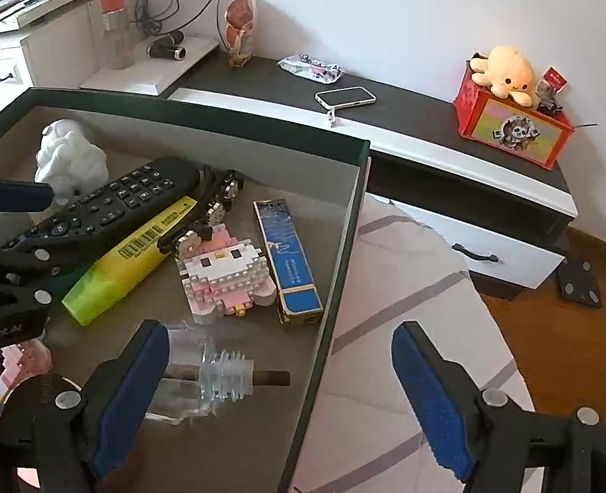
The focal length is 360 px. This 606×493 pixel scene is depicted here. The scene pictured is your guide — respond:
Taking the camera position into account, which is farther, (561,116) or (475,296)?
(561,116)

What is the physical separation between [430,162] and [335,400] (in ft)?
2.484

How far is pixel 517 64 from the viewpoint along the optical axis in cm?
71.6

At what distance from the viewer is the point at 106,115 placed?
0.224 m

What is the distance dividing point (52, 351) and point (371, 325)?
17.0cm

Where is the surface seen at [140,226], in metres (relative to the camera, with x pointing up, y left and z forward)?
(0.011, 0.095, 0.197)

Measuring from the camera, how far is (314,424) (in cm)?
15.6

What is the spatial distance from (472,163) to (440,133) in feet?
0.411

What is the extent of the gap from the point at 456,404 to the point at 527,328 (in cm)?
122.2

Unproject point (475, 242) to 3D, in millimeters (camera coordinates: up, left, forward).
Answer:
(8, -482, 932)

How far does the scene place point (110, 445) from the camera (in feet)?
0.202

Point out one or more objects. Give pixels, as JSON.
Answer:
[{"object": "clear plastic bottle", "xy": [203, 380]}]

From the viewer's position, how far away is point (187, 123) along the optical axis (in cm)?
21.8

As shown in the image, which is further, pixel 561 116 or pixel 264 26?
pixel 264 26

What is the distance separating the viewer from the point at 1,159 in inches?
8.11

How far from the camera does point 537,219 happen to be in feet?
2.910

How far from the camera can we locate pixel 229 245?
0.185 meters

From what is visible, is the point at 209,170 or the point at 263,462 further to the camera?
the point at 209,170
